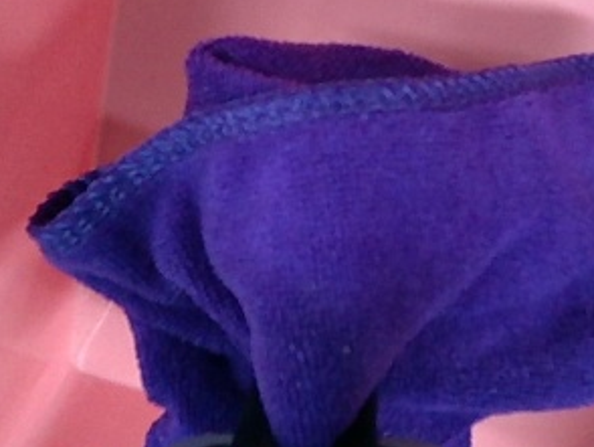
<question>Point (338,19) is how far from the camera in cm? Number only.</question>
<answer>21.7</answer>
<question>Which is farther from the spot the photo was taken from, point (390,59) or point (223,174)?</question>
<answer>point (390,59)</answer>
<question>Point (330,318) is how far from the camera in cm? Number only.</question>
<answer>12.9</answer>
